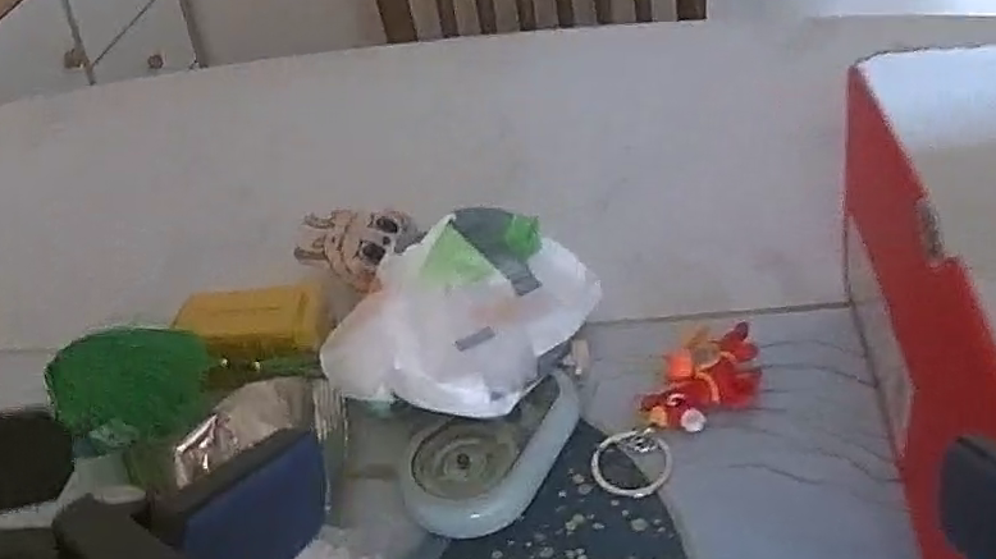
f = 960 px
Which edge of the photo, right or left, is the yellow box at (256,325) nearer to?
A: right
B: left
B
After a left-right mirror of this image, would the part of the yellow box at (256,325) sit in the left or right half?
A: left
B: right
B
